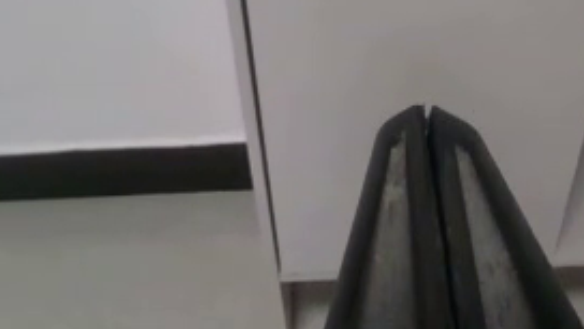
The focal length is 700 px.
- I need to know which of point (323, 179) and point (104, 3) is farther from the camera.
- point (104, 3)
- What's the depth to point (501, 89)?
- 48.4 cm
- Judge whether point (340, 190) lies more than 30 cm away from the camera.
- yes
